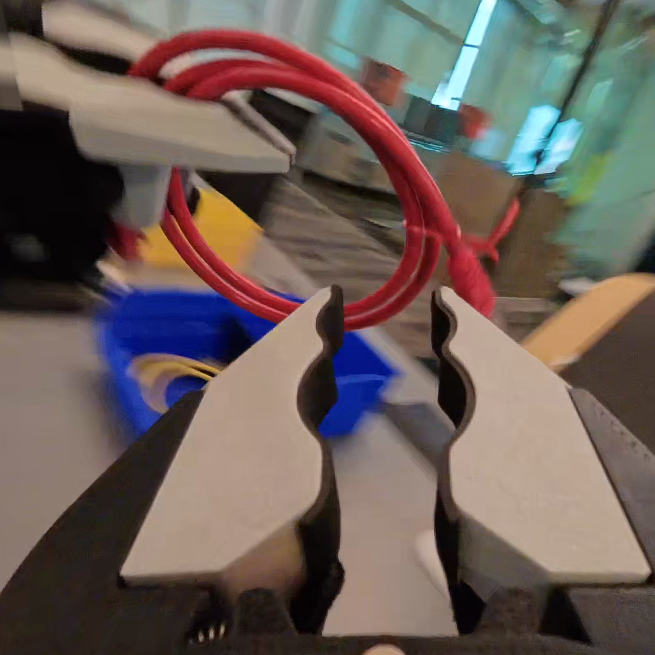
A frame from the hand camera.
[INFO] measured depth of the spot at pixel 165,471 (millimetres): 80
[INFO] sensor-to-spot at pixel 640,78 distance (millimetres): 4234
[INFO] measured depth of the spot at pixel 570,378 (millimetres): 460
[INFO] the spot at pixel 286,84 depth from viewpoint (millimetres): 154
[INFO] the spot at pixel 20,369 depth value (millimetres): 585
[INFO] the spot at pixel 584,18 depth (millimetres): 4215
